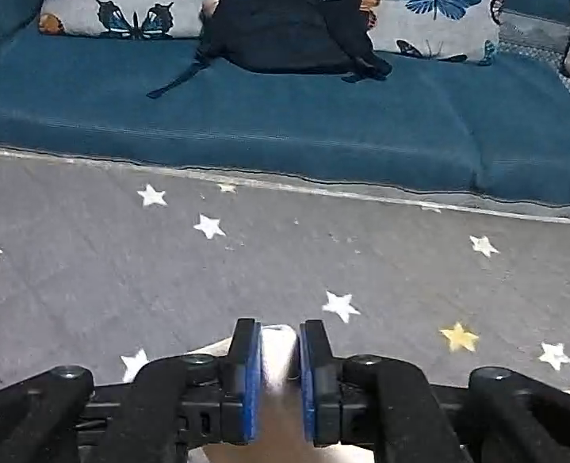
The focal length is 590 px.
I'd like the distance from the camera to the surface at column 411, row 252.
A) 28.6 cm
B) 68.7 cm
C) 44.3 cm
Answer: C)
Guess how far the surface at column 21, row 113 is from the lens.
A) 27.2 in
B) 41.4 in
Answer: B)
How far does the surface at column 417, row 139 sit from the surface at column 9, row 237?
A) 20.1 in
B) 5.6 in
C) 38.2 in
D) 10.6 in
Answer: C)
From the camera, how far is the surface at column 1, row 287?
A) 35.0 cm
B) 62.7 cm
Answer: A)
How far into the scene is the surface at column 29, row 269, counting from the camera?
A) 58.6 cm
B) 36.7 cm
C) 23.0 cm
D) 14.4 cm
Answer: B)
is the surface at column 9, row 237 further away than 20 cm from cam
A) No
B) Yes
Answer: B)
